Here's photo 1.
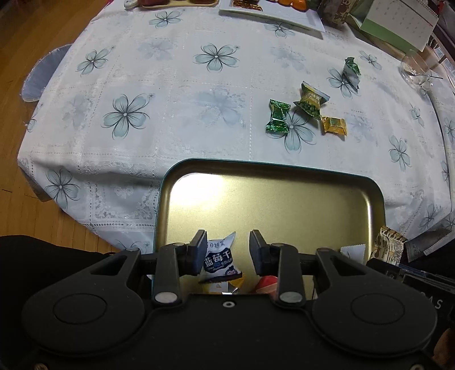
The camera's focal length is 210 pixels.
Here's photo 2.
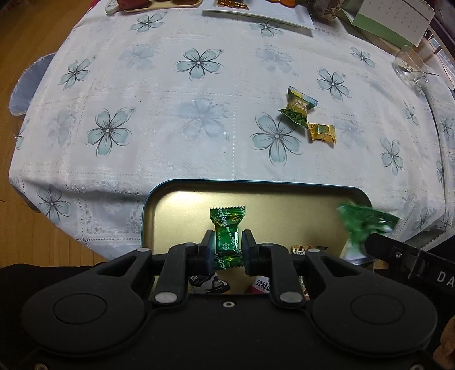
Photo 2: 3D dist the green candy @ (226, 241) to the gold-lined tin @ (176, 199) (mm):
129
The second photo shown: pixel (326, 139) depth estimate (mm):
300
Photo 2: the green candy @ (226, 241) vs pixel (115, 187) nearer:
green candy @ (226, 241)
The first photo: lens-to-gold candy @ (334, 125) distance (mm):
294
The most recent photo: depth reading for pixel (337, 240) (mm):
274
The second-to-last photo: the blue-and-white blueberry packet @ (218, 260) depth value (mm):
216
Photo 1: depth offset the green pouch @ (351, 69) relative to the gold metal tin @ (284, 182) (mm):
47
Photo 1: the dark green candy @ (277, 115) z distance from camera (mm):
288
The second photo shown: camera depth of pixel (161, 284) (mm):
68
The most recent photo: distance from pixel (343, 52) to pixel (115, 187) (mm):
533
